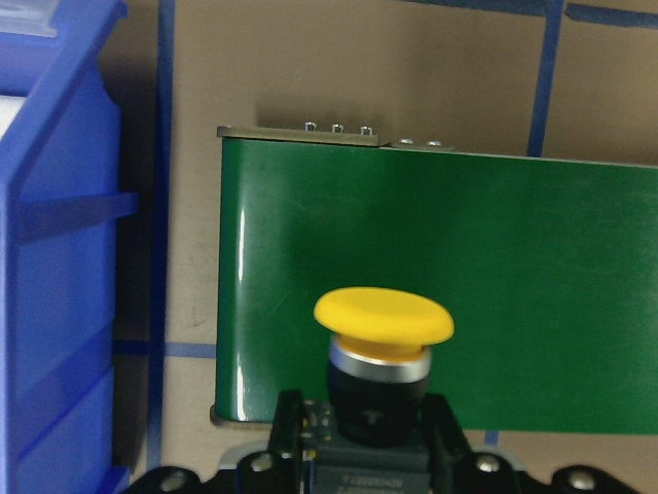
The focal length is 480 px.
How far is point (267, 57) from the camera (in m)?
0.297
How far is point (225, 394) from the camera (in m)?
0.260
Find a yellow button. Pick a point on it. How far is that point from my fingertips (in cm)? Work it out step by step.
Where the fingertips would meet: pixel (368, 420), depth ≈ 16.0 cm
Yellow button: pixel (381, 315), depth ≈ 13.6 cm
Forward = object depth - fingertip depth = 13.6 - 16.0 = -2.4 cm
Right of the fingertips ≈ 0.2 cm
Down from the fingertips ≈ -3.9 cm
Straight-line distance = √(forward² + right² + down²) = √((-2.4)² + 0.2² + (-3.9)²) = 4.6 cm
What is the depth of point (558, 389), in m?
0.268
